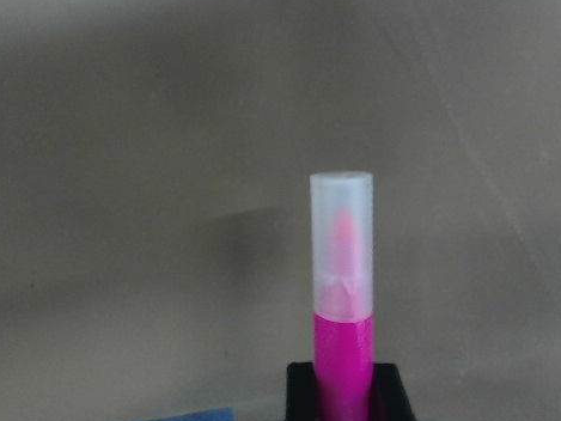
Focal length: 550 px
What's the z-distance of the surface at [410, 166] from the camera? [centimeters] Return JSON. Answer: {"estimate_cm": 16.4}
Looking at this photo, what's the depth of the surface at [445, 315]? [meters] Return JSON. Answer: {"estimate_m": 0.174}
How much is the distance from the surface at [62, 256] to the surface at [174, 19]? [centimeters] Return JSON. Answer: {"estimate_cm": 8.0}
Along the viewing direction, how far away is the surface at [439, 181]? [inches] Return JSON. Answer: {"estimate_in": 6.5}
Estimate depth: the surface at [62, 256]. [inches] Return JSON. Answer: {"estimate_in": 6.9}
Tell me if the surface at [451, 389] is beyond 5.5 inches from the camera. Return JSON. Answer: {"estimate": true}
